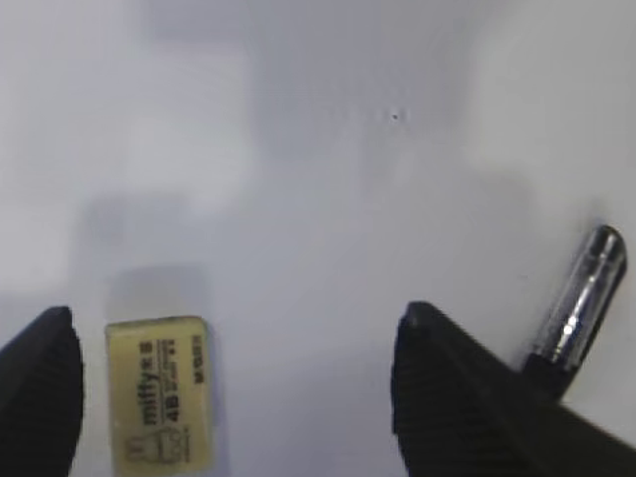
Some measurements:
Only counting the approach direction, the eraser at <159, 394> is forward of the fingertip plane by 1.2 cm.
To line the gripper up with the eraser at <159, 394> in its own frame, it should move 1.6 cm left and 2.7 cm down.
